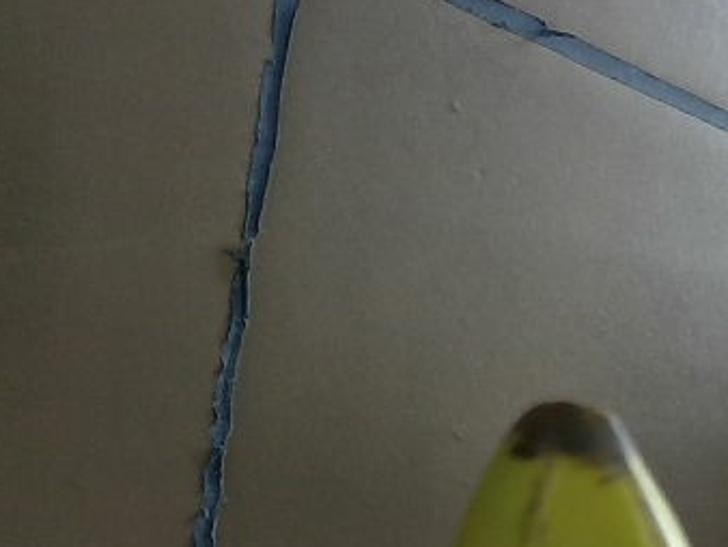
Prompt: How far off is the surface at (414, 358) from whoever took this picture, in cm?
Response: About 36.7 cm.

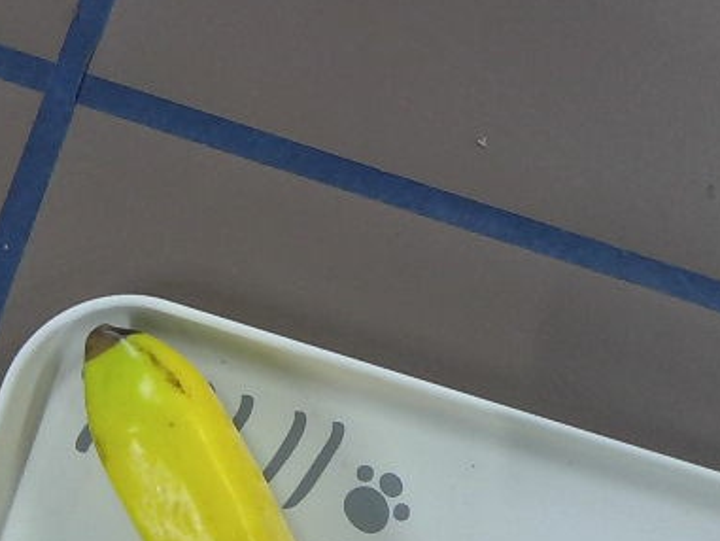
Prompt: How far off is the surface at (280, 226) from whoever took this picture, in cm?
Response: About 26.9 cm.

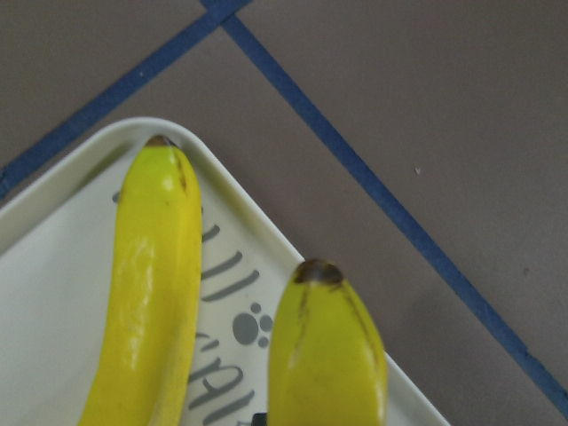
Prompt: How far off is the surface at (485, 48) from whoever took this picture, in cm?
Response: About 22.8 cm.

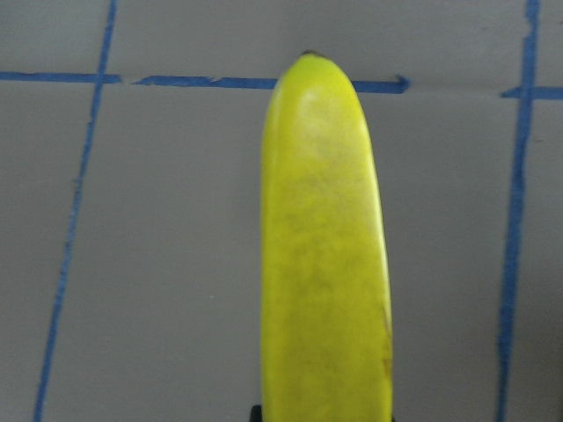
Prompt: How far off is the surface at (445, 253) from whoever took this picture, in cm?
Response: About 31.4 cm.

